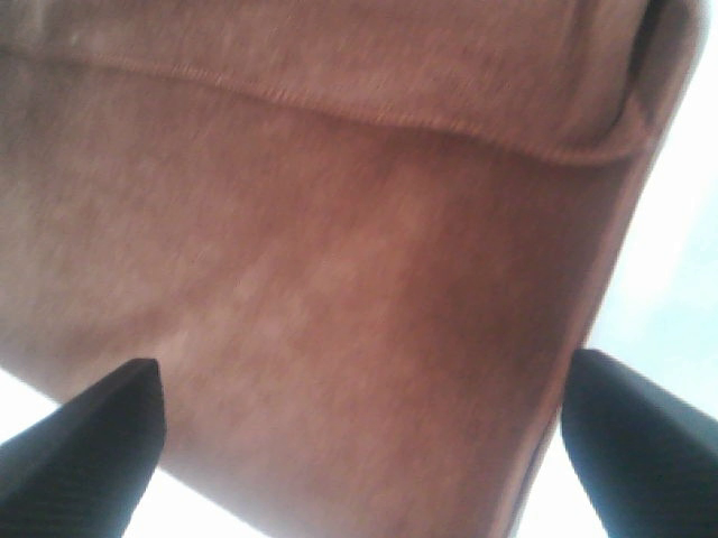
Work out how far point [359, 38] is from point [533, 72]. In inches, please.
About 2.5 in, straight-line.
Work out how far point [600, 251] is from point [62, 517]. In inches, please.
About 6.0 in, straight-line.
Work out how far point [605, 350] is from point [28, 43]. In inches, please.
About 11.2 in, straight-line.
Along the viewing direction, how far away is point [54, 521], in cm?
It's roughly 8.0 cm from the lens.
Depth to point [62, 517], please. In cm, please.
8.2 cm or so.
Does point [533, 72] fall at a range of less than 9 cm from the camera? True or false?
false
